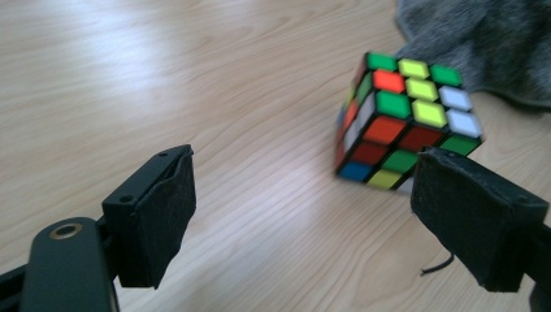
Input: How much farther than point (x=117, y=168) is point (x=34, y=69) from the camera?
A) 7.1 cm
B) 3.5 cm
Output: B
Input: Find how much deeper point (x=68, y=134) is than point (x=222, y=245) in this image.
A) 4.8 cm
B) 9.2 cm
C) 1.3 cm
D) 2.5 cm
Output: D
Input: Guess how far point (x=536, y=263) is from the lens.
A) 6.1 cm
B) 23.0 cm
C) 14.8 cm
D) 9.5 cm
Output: A
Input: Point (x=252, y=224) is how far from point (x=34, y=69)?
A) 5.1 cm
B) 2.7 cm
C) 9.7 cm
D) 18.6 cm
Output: D
